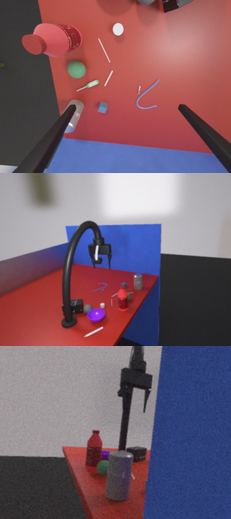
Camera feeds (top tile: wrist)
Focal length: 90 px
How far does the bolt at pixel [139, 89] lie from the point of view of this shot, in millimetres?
380
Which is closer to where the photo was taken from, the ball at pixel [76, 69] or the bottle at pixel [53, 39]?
bottle
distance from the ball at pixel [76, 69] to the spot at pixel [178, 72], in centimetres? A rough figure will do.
36
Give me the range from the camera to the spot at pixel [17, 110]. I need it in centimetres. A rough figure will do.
179
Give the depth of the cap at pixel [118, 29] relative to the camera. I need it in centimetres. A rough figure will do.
26
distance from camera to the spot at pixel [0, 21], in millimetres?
1053
